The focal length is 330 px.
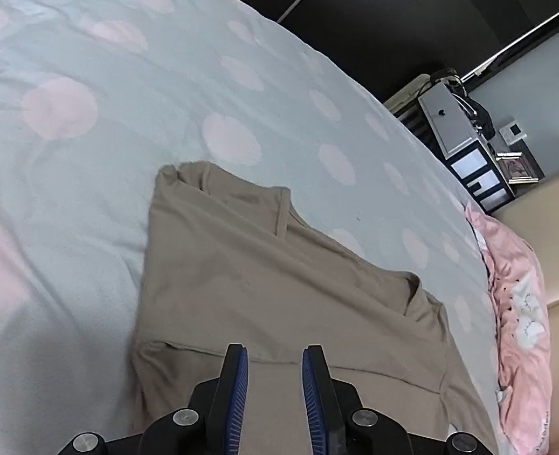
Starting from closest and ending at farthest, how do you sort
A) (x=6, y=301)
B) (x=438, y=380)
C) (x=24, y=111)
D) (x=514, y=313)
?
1. (x=6, y=301)
2. (x=24, y=111)
3. (x=438, y=380)
4. (x=514, y=313)

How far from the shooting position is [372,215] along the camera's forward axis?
0.382 meters

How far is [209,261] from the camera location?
0.771ft

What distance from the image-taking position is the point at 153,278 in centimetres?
20.4

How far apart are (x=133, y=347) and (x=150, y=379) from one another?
22 mm

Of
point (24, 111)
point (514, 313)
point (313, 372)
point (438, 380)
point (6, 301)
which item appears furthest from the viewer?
point (514, 313)

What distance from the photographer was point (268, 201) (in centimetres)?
29.7

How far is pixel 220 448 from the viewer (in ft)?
0.211

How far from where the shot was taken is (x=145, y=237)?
0.215 m

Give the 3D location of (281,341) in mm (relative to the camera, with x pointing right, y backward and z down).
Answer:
(2, -235, 84)

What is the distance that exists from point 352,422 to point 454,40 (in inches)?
67.41

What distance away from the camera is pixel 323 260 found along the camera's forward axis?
300mm

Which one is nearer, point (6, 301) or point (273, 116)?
point (6, 301)

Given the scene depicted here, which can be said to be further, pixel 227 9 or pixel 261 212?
pixel 227 9

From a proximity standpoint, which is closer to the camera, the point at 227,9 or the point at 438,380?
the point at 438,380

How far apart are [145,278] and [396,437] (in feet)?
0.592

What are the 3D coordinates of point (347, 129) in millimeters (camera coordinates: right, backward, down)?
(98, -457, -142)

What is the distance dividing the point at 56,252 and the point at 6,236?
0.039 m

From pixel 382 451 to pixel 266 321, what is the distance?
0.182 meters

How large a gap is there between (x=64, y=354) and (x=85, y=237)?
0.077 metres

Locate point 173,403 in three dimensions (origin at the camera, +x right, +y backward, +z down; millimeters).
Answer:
(-64, -171, 105)

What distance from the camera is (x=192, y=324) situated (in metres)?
0.204

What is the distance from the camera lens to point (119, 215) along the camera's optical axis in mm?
212
